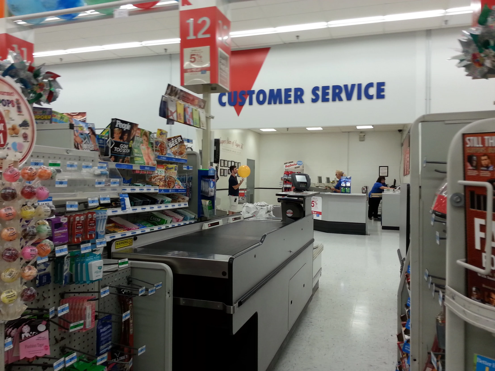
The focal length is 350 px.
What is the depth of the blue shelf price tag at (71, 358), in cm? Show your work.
Edge pixels: (76, 352), (65, 366)
Actual size ≈ 7.6 cm
Apparent size = sqrt((76 - 65)^2 + (366 - 352)^2) = 18 px
Distance = focal length * actual size / apparent size = 350 * 7.6 / 18 = 147.8 cm
